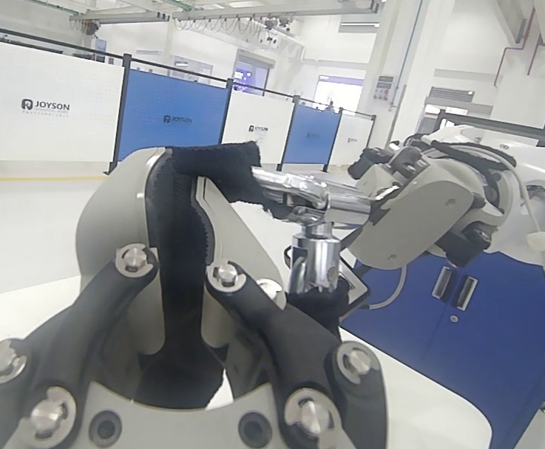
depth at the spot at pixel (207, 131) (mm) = 3634
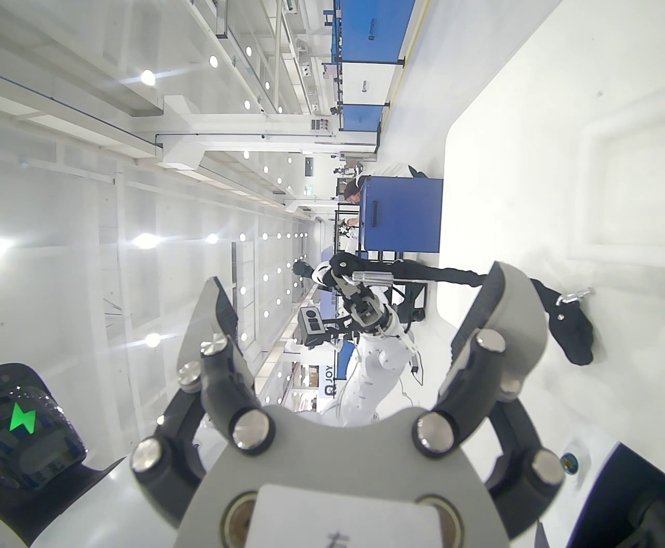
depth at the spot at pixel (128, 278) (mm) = 3247
